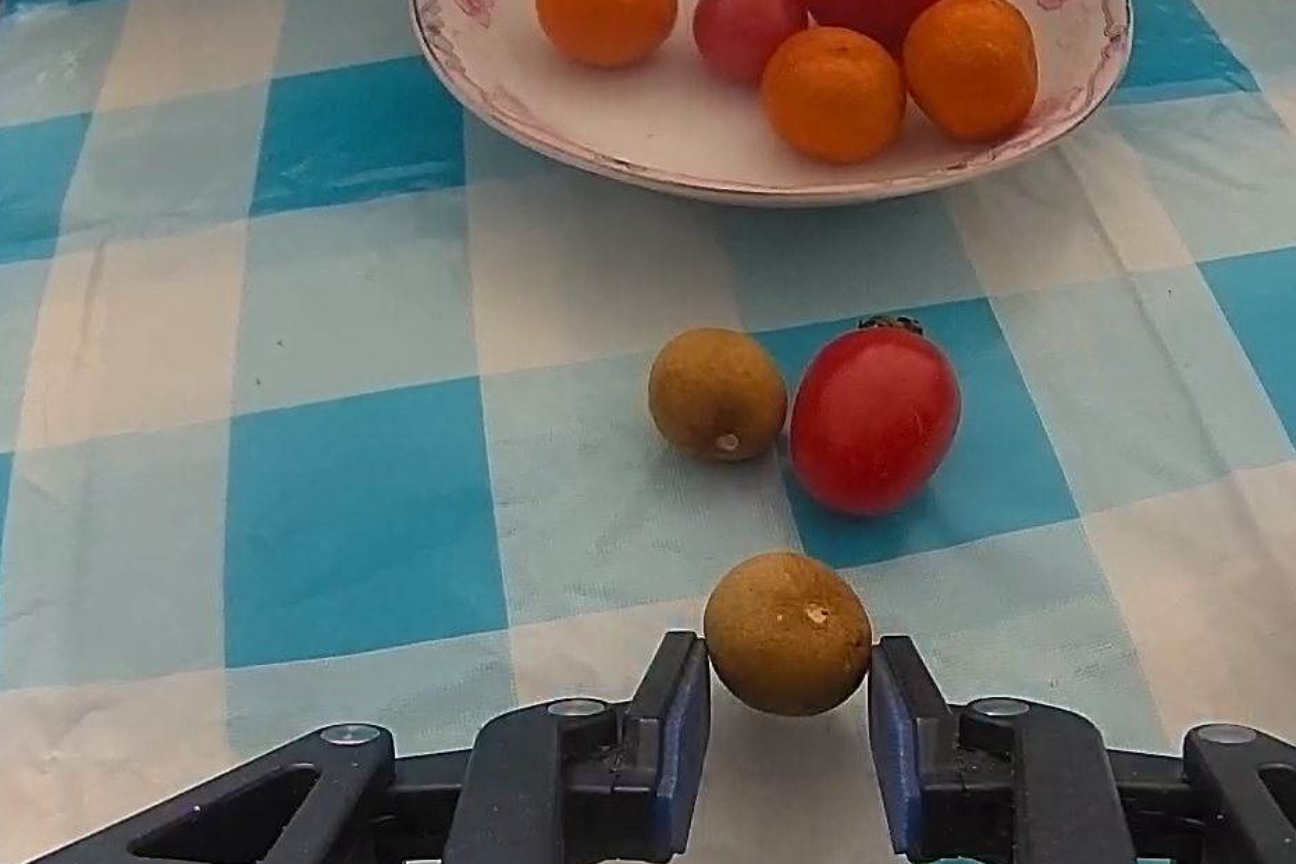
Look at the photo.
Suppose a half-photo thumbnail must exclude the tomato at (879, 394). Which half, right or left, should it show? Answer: Left.
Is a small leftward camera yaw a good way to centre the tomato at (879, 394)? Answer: No.
